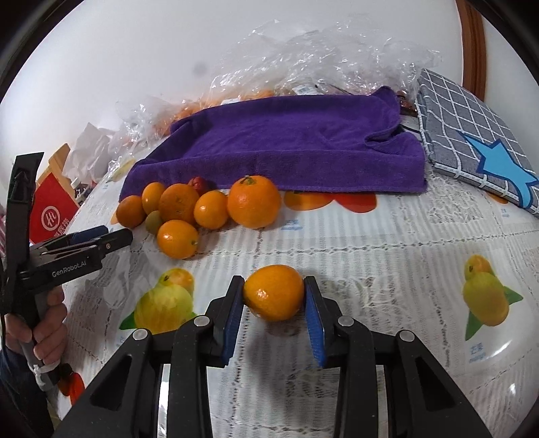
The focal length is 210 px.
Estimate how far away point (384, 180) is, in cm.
15.5
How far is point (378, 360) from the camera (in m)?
0.06
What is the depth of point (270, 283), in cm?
10.5
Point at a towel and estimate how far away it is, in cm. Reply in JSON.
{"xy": [309, 143], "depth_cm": 23.4}
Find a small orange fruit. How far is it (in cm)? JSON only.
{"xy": [253, 204], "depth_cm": 15.0}
